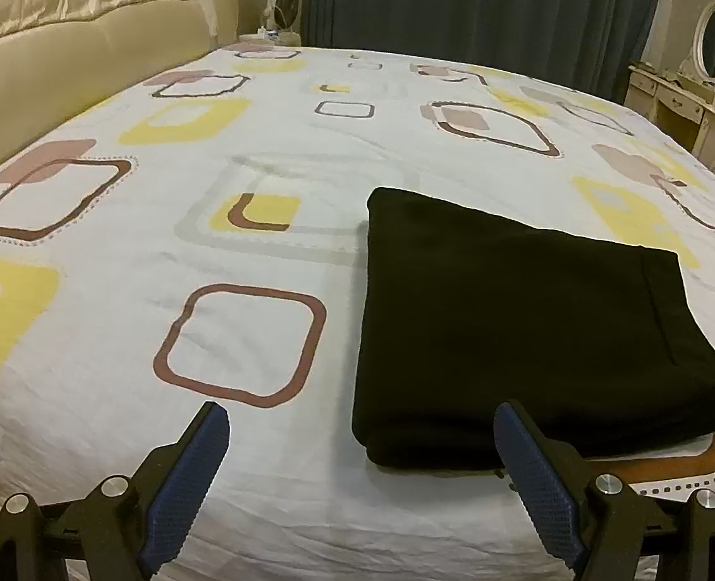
Which is closer to where the photo was taken from, the spot at pixel (155, 167) or the spot at pixel (553, 104)?
spot at pixel (155, 167)
I'm trying to figure out if the spot at pixel (268, 205) or the spot at pixel (275, 28) is closer to the camera. Which?
spot at pixel (268, 205)
What's the camera depth reading for the spot at pixel (57, 273) in metres? Number only.
0.286
Check: the spot at pixel (578, 413) nearer than 0.3 m to camera? Return a boolean.
true
Work out how far the spot at pixel (486, 532) is from the camera's viewpoint. In metres, please. Number only.
0.164
What's the 3D distance the spot at pixel (553, 104) to the spot at pixel (275, 28) in metres? Number only.
1.970
